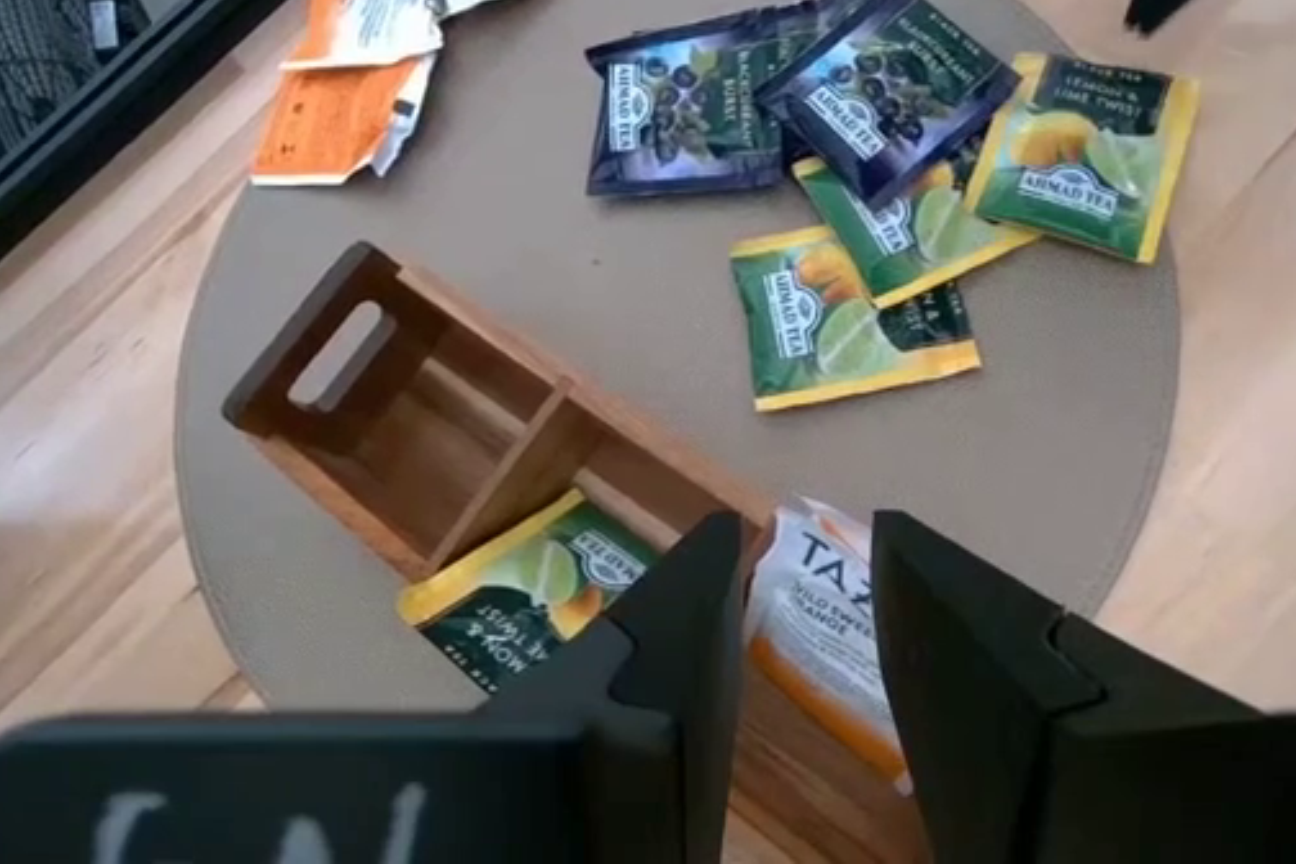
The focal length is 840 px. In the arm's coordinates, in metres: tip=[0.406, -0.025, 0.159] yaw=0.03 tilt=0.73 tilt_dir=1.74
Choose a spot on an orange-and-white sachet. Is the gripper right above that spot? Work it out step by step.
Orange-and-white sachet: pixel (811, 613)
Where the gripper would land: (830, 637)
Offset right in the picture ~ -0.005 m
Offset up in the picture ~ 0.005 m
Picture right, in the arm's axes = (cos(yaw), sin(yaw)) = (cos(0.03), sin(0.03)) = (1.000, 0.030)
Picture up, in the arm's axes = (-sin(yaw), cos(yaw)) = (-0.030, 1.000)
Move = offset right * picture right + offset up * picture up = -0.005 * (1.000, 0.030) + 0.005 * (-0.030, 1.000) = (-0.005, 0.005) m
Target = tip + move = (0.406, -0.025) + (-0.005, 0.005) = (0.401, -0.020) m
Distance to move = sqrt((-0.005)**2 + 0.005**2) = 0.007 m
Lined up (within 0.02 m)? 0.007 < 0.02, so yes
